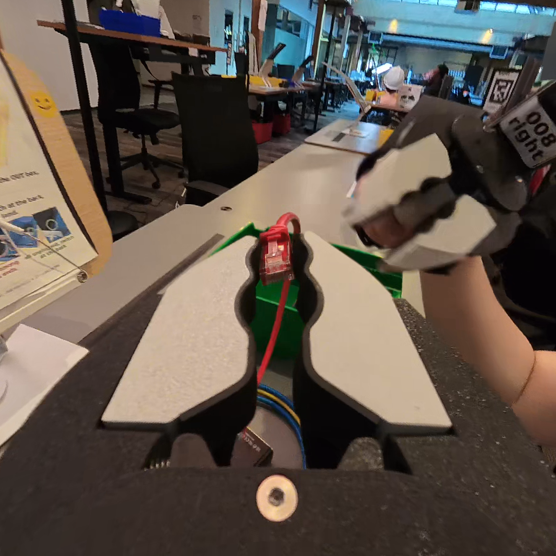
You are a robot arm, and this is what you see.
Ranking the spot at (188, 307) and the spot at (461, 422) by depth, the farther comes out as the spot at (188, 307).
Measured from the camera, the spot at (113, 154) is 8.0ft away.
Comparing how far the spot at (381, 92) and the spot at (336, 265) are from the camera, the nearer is the spot at (336, 265).
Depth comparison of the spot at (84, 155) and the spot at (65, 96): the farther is the spot at (65, 96).
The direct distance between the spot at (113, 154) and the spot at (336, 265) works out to 9.1ft.
